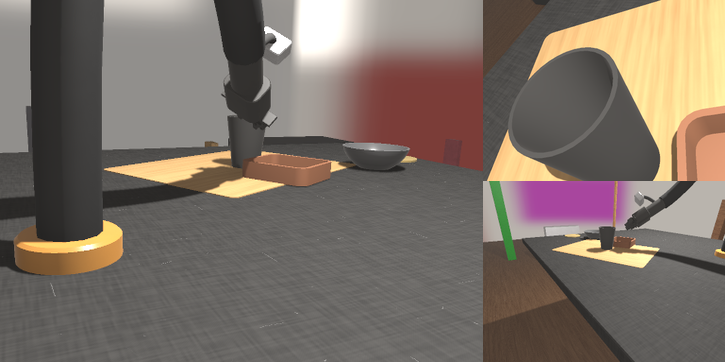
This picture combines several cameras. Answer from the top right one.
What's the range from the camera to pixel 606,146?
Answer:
Approximately 159 millimeters.
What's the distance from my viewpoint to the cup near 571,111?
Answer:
Approximately 222 millimeters.
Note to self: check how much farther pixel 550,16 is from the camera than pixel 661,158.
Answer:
Approximately 225 millimeters.
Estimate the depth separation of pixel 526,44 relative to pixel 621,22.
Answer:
Approximately 85 millimeters.
